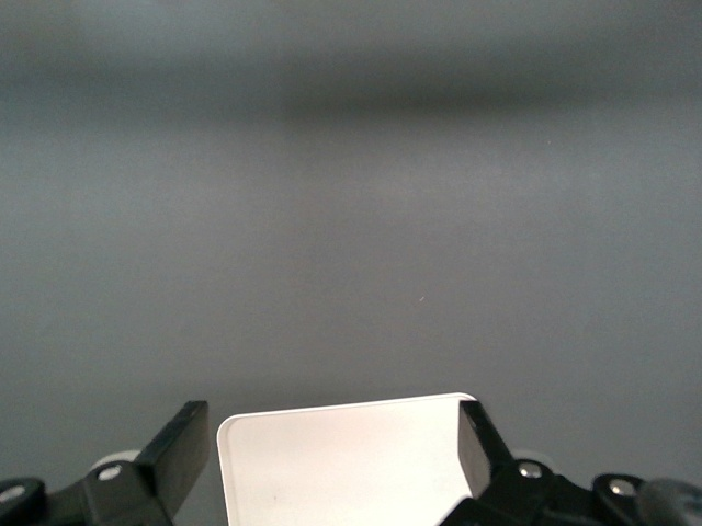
Estimate depth: the tray at (330, 409).
Options: 600 millimeters | 1277 millimeters
600 millimeters

Straight-line distance, the tray at (330, 409) to the spot at (99, 399)?
Options: 345 millimeters | 212 millimeters
345 millimeters

What's the depth to the spot at (610, 269)?
Options: 575 millimeters | 1205 millimeters
575 millimeters

Measure the spot at (421, 444) to the spot at (105, 302), straight line.
Options: 357 millimeters | 501 millimeters
501 millimeters

i need the depth for the spot at (421, 444)
Options: 592 millimeters | 1027 millimeters
592 millimeters

is the spot at (279, 309) closer than 300 millimeters to the camera
Options: No | Yes
No

